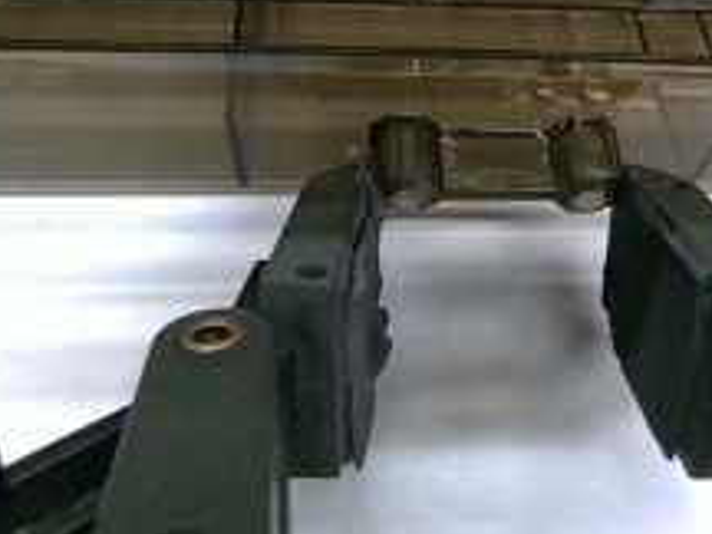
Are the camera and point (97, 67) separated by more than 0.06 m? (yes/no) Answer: yes
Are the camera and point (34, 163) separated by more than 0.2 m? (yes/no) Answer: no
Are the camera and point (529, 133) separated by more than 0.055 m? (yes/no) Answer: yes
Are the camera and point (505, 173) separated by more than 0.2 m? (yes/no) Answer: no
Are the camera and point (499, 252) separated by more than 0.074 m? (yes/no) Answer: yes
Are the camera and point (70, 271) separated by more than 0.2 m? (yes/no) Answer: no
